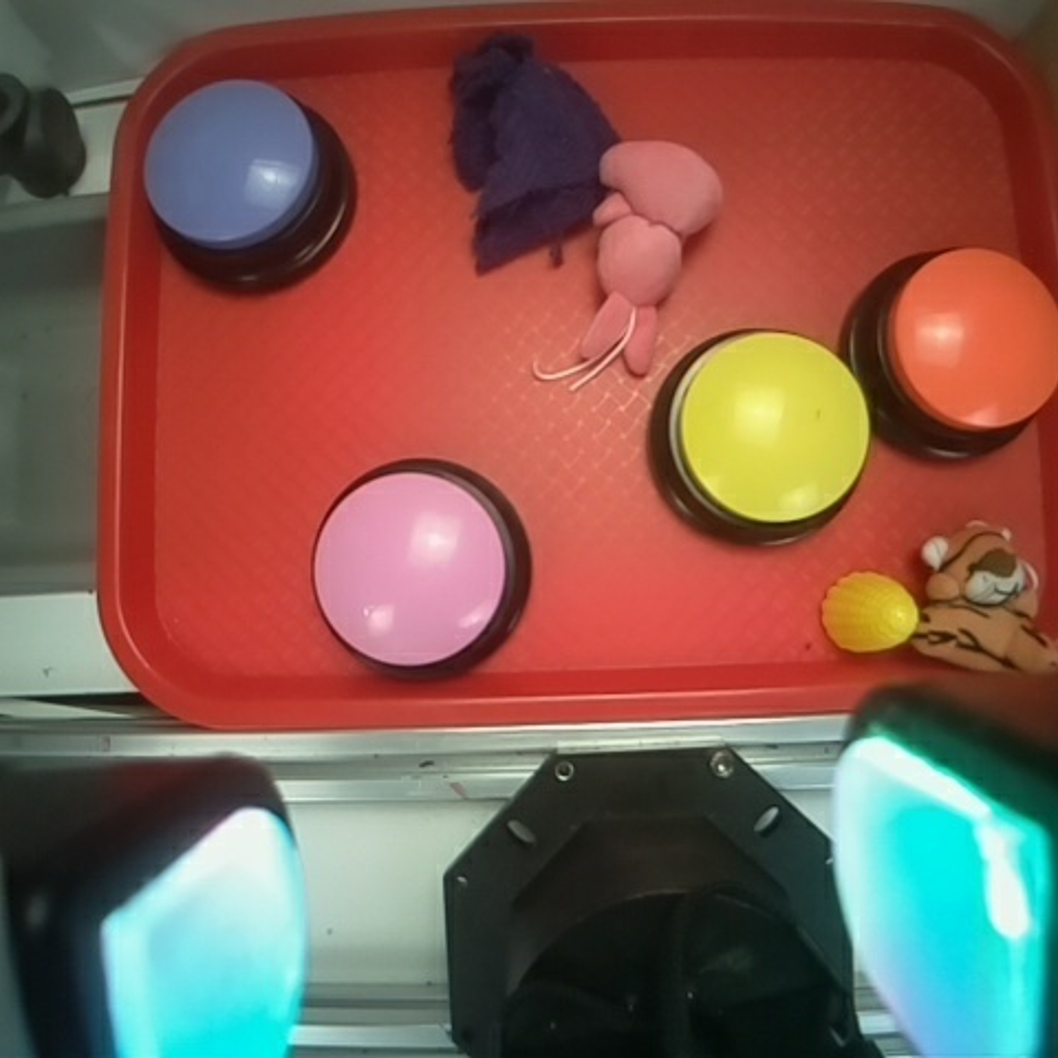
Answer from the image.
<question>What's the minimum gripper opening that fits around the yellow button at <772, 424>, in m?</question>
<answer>Maybe 0.070 m.</answer>
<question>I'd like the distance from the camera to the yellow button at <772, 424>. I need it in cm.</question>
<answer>Depth: 25.5 cm.</answer>
